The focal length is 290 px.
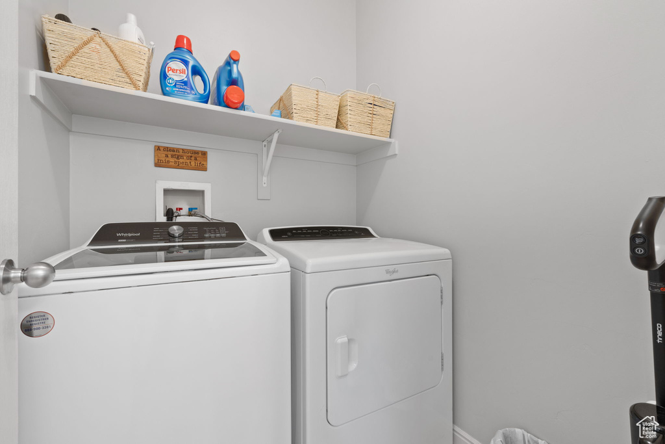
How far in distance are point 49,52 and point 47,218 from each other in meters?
0.59

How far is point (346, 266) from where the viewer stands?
3.58 ft

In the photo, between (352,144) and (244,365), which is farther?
(352,144)

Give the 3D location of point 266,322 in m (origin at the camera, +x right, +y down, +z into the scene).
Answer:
(-0.21, 0.33, 0.93)

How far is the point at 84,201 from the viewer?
139cm

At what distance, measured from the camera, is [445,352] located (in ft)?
4.54

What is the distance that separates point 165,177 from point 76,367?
1.08 metres

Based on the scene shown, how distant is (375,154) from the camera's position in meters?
1.95

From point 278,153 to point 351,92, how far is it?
1.92 feet

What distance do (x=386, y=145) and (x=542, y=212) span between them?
98 cm

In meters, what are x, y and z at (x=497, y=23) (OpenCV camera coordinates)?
(0.72, -0.87, 1.26)

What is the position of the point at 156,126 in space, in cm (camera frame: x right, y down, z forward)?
(-94, -51, 153)

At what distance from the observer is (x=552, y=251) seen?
3.60 feet

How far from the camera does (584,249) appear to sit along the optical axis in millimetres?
1018

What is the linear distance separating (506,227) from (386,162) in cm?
86

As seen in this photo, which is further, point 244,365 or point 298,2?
point 298,2

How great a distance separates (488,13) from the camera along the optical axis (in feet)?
4.25

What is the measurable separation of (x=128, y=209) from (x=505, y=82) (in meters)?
1.89

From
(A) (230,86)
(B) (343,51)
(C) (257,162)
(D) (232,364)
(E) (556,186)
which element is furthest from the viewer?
(B) (343,51)

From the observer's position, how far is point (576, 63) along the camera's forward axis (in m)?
1.02

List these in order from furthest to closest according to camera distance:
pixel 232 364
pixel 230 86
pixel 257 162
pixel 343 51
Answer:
pixel 343 51
pixel 257 162
pixel 230 86
pixel 232 364

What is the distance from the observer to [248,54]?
1789 mm

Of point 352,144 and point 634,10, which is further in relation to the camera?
point 352,144
